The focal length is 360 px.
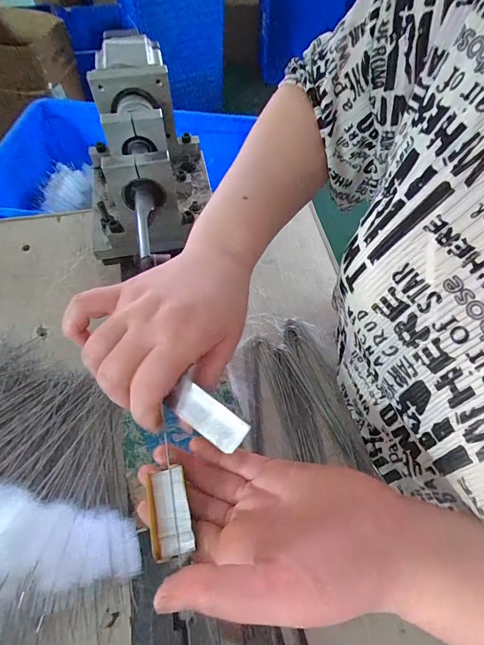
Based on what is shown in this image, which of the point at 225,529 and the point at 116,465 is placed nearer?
the point at 225,529

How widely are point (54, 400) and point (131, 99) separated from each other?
0.340 meters

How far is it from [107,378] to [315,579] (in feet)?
0.467

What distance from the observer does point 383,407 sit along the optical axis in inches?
10.24

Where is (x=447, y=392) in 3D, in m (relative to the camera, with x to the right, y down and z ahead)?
(0.107, 0.037, 0.186)

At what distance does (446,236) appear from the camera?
0.186 meters

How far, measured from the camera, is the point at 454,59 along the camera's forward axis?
0.617 ft

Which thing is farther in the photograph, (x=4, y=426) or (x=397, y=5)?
(x=4, y=426)

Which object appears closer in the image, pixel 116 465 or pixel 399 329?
pixel 399 329

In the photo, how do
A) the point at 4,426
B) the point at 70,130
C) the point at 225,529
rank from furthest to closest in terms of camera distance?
the point at 70,130, the point at 4,426, the point at 225,529

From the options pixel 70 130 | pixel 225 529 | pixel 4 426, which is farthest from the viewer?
pixel 70 130

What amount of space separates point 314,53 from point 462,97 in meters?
0.165

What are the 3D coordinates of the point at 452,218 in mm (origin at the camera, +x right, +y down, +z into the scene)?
(109, -54, 184)

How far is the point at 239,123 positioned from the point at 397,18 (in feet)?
2.593

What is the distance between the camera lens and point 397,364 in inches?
8.36

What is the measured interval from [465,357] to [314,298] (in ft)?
0.979

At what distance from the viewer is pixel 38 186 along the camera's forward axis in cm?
83.4

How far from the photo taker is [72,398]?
0.364m

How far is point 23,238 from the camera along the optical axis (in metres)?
0.511

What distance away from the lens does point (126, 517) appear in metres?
0.295

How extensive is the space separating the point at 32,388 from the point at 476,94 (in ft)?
1.407

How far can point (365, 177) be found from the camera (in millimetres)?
333

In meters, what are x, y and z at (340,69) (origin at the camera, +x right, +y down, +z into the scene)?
(0.073, -0.188, 0.265)
